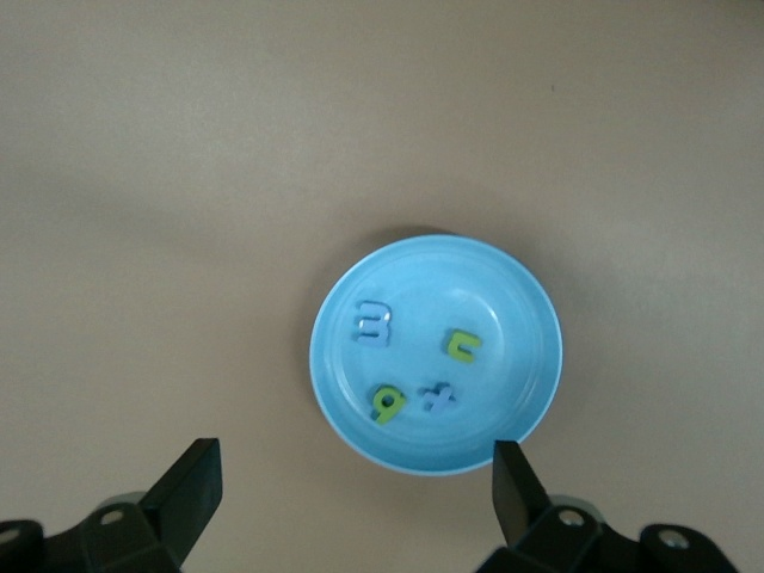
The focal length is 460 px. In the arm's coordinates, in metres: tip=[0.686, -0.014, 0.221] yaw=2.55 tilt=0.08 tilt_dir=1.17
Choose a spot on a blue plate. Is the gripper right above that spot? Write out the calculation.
Blue plate: pixel (513, 310)
Going straight down, the gripper lands at: (368, 323)
Error right in the image ≈ 0.118 m
Error up in the image ≈ 0.007 m
Image right, in the arm's axes = (cos(yaw), sin(yaw)) = (cos(2.55), sin(2.55)) = (-0.830, 0.558)
Image up, in the arm's axes = (-sin(yaw), cos(yaw)) = (-0.558, -0.830)
Move = error right * image right + error up * image up = 0.118 * (-0.830, 0.558) + 0.007 * (-0.558, -0.830) = (-0.102, 0.060) m
New position = tip + move = (0.686, -0.014) + (-0.102, 0.060) = (0.584, 0.046) m
Distance to move = sqrt((-0.102)^2 + 0.060^2) = 0.118 m
Lined up (within 0.02 m)? 0.118 >= 0.02, so no
